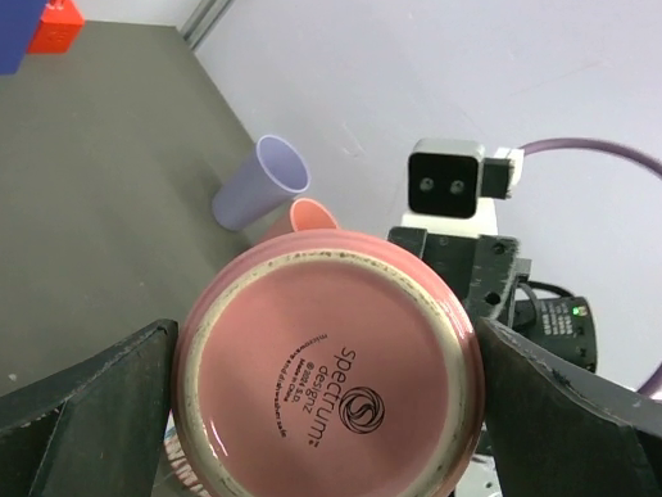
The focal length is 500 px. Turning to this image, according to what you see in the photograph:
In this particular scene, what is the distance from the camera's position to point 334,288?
135 millimetres

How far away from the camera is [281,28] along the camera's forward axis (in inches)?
32.11

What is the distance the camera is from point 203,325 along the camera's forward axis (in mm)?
135

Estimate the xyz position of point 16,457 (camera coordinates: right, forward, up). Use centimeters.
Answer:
(-4.5, 6.8, -3.0)

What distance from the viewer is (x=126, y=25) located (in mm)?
765

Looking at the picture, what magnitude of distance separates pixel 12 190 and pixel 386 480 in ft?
1.726

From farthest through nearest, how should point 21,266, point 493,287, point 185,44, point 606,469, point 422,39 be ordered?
point 185,44 > point 422,39 > point 21,266 > point 493,287 > point 606,469

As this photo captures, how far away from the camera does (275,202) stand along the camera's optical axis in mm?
654

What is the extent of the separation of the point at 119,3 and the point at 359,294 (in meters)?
0.763

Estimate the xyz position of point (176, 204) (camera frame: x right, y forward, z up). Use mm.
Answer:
(-205, 662, 57)

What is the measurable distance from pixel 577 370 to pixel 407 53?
71.2cm

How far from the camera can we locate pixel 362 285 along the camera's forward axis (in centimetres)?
13.3

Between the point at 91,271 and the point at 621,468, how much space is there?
0.547 meters

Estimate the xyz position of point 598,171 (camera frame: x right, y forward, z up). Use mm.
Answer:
(358, 677, 103)

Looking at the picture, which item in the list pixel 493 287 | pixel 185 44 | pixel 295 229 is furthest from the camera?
pixel 185 44

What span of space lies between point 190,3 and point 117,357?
0.856m

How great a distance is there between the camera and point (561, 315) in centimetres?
32.7

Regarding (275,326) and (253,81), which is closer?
(275,326)

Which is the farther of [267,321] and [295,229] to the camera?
[295,229]

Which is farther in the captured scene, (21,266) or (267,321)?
(21,266)

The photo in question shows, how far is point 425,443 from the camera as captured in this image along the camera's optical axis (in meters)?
0.130

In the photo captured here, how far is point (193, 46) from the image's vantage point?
883 millimetres

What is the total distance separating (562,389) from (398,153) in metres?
0.726
